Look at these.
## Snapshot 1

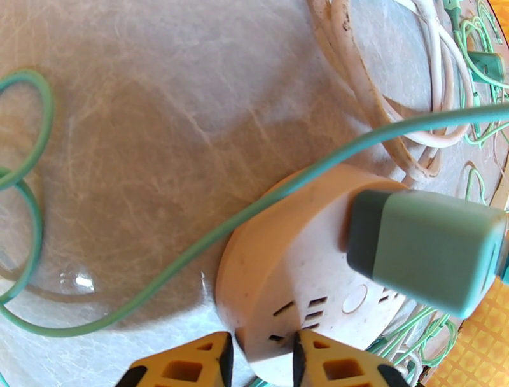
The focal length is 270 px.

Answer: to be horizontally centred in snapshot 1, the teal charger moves left.
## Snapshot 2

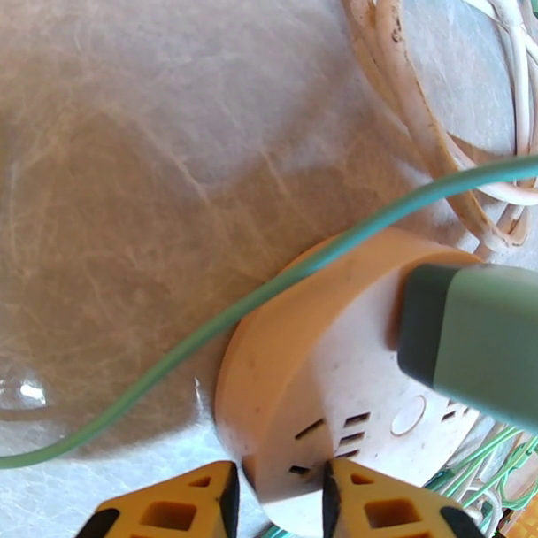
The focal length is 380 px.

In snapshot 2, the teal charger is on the right.
